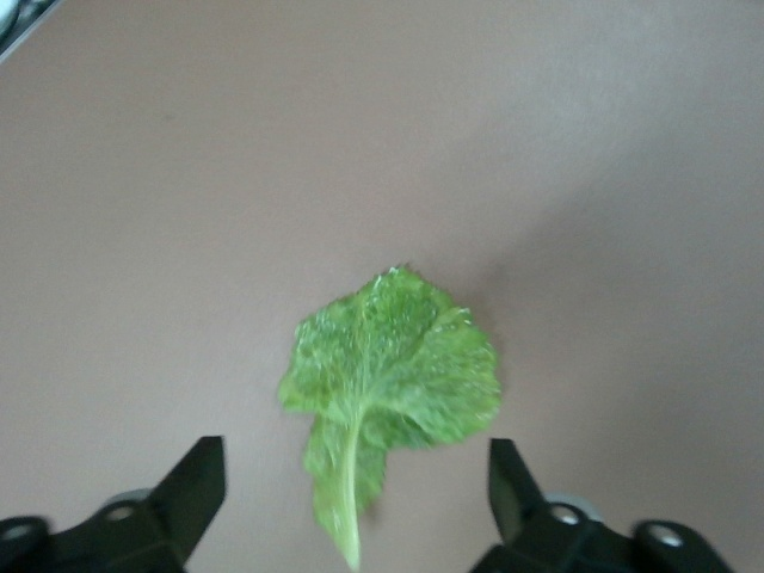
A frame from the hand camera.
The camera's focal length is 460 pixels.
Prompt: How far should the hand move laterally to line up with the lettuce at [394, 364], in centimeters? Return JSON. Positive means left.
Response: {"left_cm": -1.5}

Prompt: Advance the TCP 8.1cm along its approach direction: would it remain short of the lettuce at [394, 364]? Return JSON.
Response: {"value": true}

